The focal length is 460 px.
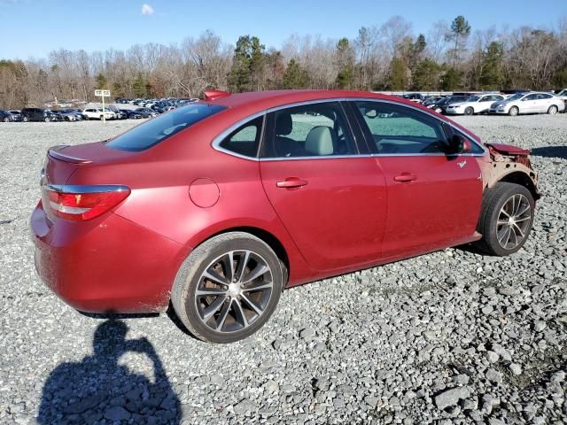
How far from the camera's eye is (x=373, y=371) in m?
2.85

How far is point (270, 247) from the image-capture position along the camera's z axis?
3.25m

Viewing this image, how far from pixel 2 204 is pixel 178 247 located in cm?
539

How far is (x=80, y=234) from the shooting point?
2.65 meters

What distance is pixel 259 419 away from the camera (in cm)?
244

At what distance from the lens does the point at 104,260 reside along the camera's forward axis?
106 inches

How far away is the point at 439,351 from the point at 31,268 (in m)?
3.69

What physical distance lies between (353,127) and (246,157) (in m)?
0.98

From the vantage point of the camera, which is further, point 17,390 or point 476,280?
point 476,280

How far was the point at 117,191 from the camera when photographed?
2662 mm

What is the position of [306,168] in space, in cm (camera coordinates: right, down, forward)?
(16, -31, 324)

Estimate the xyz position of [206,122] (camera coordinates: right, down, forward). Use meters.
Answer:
(-0.52, -0.61, 3.11)

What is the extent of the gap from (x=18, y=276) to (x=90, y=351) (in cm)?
164

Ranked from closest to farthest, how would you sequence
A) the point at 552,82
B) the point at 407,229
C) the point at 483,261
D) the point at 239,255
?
the point at 239,255
the point at 407,229
the point at 483,261
the point at 552,82

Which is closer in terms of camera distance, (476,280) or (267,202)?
(267,202)

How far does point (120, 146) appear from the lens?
3.31 meters

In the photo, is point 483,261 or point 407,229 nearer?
point 407,229

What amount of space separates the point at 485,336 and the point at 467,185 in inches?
55.6

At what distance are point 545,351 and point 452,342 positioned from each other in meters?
0.59

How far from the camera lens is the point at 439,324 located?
3.38 metres

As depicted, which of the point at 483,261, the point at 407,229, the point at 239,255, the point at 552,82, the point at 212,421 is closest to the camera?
the point at 212,421

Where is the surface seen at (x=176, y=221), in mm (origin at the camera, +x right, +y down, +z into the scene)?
(-645, 56, 2764)

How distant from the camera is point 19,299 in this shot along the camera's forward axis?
3.72 m
